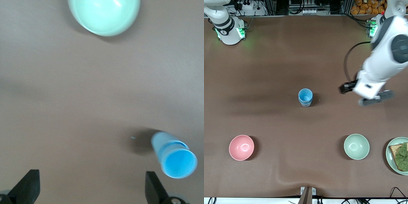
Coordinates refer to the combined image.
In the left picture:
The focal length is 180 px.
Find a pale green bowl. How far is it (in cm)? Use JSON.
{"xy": [103, 14], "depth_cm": 39.8}
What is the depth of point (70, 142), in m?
0.499
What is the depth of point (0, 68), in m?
0.429
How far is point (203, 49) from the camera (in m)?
0.444
